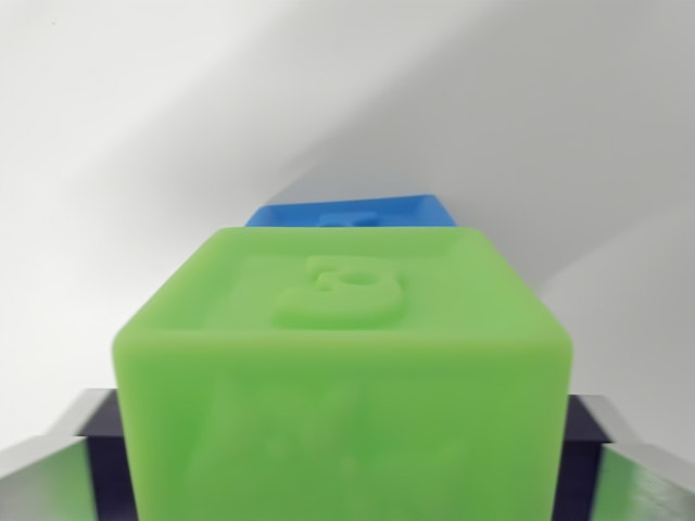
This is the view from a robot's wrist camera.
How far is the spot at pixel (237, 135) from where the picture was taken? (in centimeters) 15.9 cm
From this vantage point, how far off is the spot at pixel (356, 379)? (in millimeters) 73 mm
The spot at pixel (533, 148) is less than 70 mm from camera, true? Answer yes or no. no
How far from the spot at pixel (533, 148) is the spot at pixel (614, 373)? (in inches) 3.2 in
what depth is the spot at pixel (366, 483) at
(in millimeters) 77 mm
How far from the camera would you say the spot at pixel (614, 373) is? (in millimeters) 181 mm
